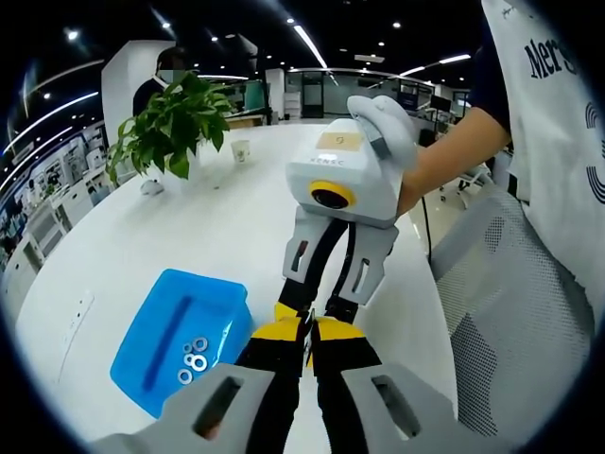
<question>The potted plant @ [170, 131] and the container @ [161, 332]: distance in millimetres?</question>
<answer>360 mm.</answer>
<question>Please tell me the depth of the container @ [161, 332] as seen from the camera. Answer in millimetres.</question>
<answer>173 mm.</answer>
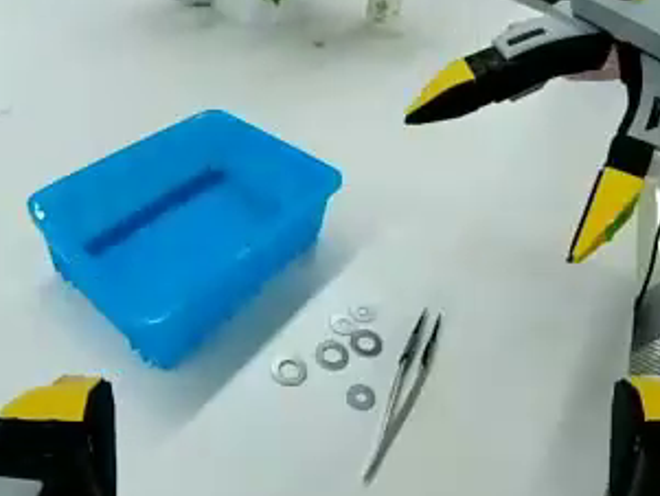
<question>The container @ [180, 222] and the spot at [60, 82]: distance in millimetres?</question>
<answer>277 mm.</answer>
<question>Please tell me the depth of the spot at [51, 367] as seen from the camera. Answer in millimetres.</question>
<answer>215 mm.</answer>
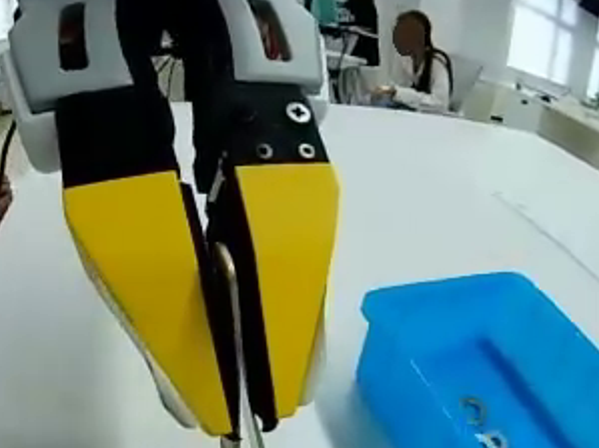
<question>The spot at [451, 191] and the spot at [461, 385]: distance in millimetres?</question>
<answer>334 mm.</answer>
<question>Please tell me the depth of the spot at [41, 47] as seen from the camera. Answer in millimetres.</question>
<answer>74 mm.</answer>
